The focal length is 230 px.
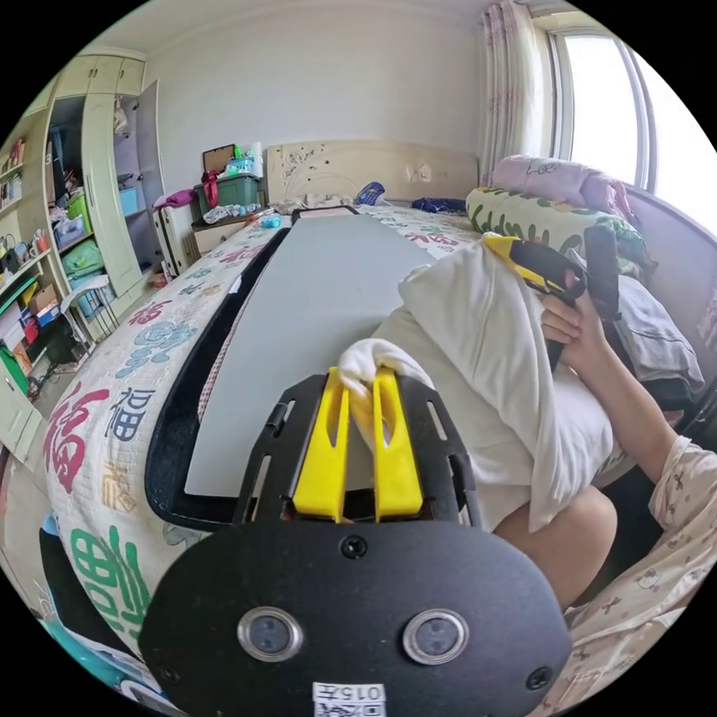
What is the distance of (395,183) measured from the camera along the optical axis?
2729 millimetres

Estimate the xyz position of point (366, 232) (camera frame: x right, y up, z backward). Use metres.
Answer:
(0.049, 0.797, -1.361)

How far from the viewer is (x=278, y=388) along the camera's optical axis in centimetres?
42.7

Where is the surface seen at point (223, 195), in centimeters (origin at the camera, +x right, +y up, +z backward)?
(-166.5, 202.7, -221.5)

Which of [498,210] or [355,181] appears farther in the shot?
[355,181]

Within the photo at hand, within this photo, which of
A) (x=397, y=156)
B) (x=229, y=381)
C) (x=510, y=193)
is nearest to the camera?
(x=229, y=381)

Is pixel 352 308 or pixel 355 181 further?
pixel 355 181

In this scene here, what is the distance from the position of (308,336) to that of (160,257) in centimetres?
360.6

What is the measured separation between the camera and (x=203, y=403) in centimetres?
39.5

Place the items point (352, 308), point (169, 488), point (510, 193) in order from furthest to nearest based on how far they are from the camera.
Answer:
point (510, 193), point (352, 308), point (169, 488)

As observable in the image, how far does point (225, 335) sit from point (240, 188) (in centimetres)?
287.5

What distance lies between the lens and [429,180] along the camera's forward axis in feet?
8.909

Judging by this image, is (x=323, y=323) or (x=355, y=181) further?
(x=355, y=181)

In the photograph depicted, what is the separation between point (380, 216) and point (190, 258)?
2.656 metres

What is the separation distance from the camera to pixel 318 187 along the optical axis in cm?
266.8

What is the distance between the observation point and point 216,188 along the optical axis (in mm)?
2114

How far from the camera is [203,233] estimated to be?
2.174m

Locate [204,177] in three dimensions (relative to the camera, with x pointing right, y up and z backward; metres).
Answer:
(-1.918, 2.265, -2.032)

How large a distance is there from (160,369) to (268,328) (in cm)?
31.0

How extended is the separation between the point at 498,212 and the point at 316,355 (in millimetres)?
1869

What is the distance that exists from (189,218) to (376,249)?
10.121ft

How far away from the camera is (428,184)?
9.023 ft

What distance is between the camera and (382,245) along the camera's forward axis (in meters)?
1.099
